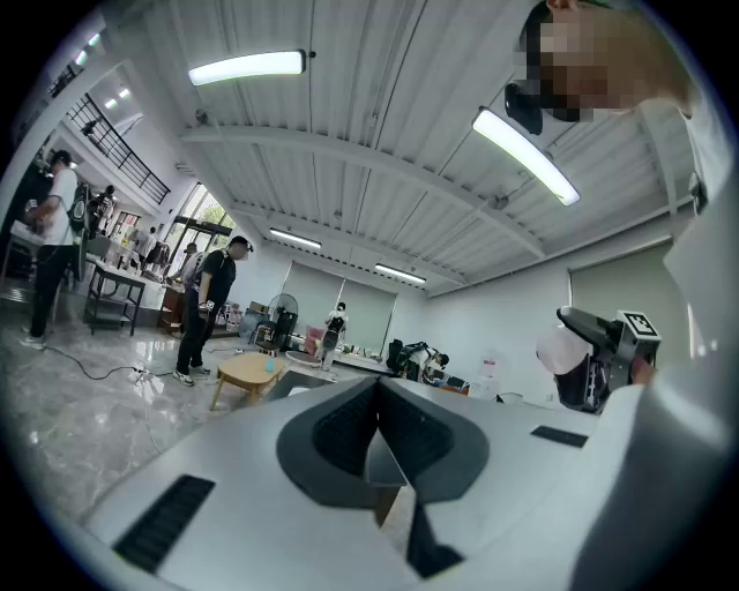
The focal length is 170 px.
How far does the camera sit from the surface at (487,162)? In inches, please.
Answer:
50.5 in.
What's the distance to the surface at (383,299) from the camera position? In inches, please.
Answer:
Approximately 200.4 in.
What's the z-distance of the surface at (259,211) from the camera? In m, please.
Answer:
I'd estimate 3.047 m.
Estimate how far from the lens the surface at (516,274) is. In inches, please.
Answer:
Close to 103.7 in.
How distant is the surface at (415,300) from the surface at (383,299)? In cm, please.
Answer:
Approximately 95.8 cm.
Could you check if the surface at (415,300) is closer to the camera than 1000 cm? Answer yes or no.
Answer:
Yes.
